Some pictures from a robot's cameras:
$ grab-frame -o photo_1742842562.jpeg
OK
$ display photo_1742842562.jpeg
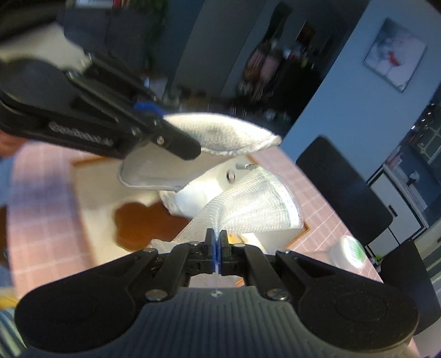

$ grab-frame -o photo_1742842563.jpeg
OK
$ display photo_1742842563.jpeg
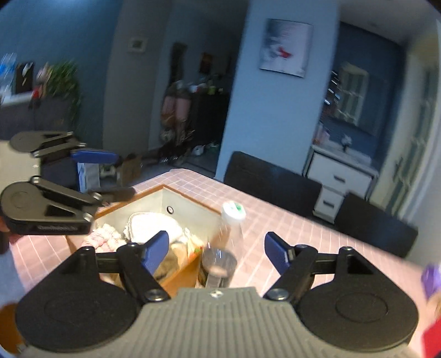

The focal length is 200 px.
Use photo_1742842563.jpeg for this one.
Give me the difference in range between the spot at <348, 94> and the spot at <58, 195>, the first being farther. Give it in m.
Roughly 1.81 metres.

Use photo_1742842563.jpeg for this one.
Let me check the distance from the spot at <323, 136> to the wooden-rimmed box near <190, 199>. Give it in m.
Roughly 2.10 metres.

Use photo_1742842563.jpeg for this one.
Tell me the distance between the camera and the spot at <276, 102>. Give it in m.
Roughly 1.84 metres.

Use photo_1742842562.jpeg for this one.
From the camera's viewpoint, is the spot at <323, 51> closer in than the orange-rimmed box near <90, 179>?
No.

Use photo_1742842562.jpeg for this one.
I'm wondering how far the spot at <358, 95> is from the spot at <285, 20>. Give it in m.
Roughly 1.62 metres.

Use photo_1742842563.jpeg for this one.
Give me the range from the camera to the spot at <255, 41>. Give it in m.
Roughly 1.72 metres.

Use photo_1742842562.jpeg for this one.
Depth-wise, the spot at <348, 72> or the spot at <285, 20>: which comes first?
The spot at <348, 72>.

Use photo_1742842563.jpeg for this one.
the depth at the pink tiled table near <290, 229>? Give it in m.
Roughly 0.66 metres.

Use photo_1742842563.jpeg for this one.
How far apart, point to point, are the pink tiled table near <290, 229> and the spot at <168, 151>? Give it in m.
Roughly 2.46 metres.

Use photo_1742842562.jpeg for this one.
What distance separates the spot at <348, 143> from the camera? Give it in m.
Roughly 1.57 metres.

